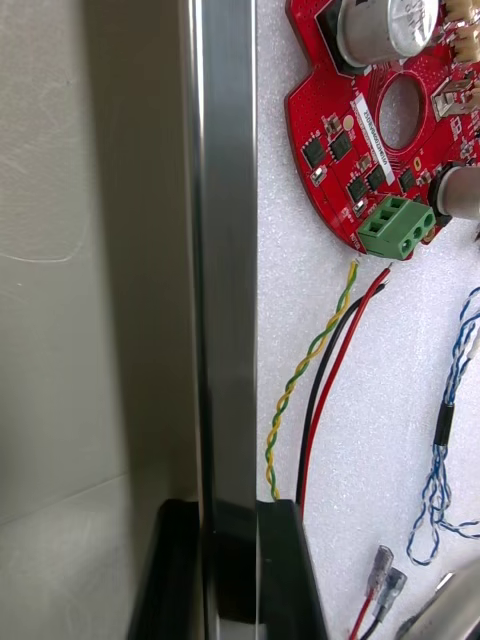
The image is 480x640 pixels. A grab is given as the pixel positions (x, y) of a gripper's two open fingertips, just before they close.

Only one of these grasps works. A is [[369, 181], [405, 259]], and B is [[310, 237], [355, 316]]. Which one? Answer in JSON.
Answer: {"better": "A", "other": "misses"}

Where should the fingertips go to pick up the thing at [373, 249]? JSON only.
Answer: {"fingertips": [[368, 183], [401, 265]]}

